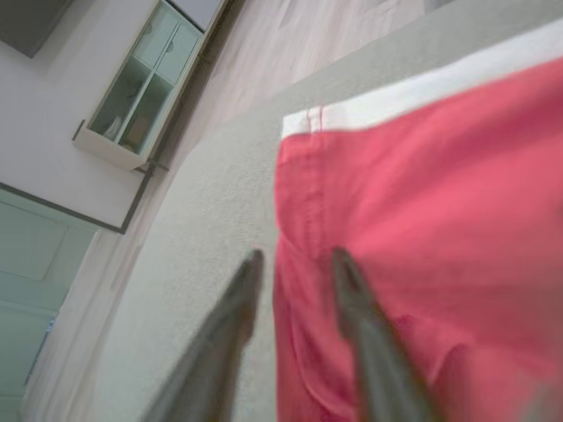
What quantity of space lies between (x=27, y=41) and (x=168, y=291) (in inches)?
86.20

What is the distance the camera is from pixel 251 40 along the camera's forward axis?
1.83 meters

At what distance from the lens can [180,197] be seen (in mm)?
434

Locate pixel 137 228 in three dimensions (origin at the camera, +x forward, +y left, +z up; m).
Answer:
(1.912, 0.940, -0.119)

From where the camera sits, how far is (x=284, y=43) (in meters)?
1.44

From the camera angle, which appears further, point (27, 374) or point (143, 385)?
point (27, 374)

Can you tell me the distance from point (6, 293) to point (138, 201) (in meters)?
1.20

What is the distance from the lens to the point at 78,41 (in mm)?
1905

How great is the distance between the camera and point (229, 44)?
2180 mm

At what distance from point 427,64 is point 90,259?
2.80 metres

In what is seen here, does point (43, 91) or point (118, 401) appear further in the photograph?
point (43, 91)

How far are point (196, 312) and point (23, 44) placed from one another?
7.395 feet

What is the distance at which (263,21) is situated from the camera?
5.977 ft

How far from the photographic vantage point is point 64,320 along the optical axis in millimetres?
2234

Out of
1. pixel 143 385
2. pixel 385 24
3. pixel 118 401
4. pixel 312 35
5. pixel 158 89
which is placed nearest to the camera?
pixel 143 385

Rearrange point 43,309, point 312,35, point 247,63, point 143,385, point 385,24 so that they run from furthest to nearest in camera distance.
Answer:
1. point 43,309
2. point 247,63
3. point 312,35
4. point 385,24
5. point 143,385

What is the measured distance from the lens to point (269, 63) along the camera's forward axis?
4.822 feet

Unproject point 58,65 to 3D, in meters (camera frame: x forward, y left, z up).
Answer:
(1.839, 1.365, 0.894)

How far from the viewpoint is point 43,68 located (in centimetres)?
179.1

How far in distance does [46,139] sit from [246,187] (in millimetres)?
2106

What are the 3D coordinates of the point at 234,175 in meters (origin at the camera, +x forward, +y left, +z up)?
(0.324, 0.052, 0.039)

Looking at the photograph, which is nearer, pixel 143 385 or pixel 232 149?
pixel 143 385

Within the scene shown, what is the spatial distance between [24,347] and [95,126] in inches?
72.43
